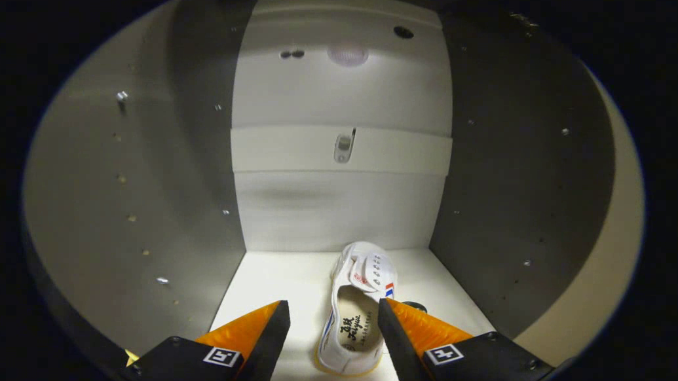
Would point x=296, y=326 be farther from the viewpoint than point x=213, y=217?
No
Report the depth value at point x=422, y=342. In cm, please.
7.2
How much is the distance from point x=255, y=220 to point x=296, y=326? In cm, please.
20.1
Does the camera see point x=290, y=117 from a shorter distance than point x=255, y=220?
Yes
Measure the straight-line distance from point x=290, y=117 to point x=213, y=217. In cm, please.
18.3
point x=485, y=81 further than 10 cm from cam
Yes
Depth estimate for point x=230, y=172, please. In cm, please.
28.7
